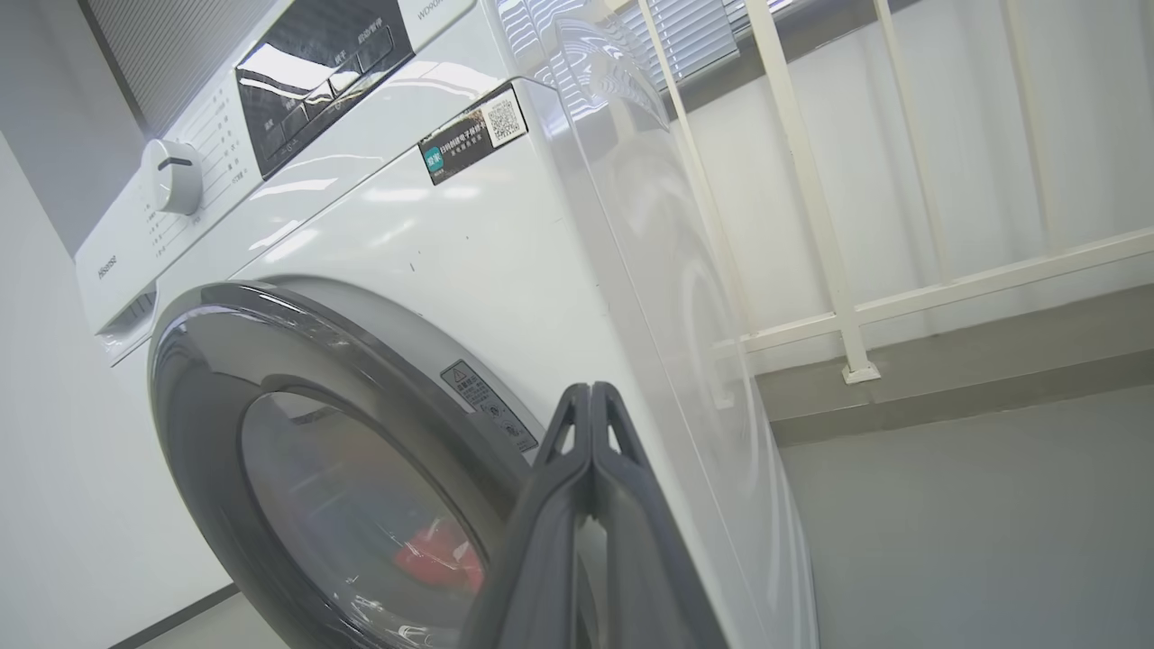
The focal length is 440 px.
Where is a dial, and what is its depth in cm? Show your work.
Position in the image: (170, 175)
Endpoints: (166, 212), (176, 142)
Size in the image = √((176 - 166)² + (212 - 142)²) = 71 px
Actual size ≈ 5.5 cm
Depth = focal length × actual size / size in the image = 440 × 5.5 / 71 = 34.1 cm
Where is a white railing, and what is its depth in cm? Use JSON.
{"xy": [810, 179], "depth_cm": 82.9}
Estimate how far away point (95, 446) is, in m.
1.259
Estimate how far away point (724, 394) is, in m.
0.412
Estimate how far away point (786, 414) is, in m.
0.944
